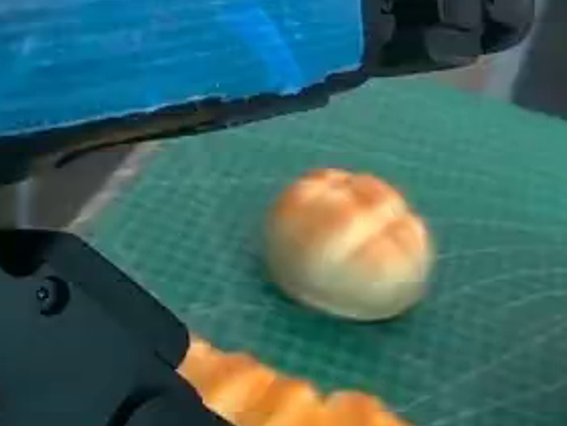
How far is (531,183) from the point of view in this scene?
46.6 cm

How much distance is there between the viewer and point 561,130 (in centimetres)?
52.2

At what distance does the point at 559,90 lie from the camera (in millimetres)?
1510

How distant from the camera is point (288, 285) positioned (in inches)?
13.85

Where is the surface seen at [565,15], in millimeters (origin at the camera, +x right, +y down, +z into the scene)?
(517, -362, 1410)

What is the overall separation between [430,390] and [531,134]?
0.24 meters

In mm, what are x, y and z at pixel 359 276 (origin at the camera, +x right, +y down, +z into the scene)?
(33, 27, 336)

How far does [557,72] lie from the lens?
58.76 inches

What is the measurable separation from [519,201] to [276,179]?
0.14 metres

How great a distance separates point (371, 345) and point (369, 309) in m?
0.02

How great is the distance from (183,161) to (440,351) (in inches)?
6.79

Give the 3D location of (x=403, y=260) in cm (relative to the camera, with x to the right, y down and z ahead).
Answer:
(5.2, 2.0, 34.0)

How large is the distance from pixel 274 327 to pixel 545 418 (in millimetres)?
122

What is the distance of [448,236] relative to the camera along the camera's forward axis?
0.41 metres

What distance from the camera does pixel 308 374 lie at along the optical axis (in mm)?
329

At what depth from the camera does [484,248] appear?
41.0 centimetres

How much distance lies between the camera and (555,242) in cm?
42.4
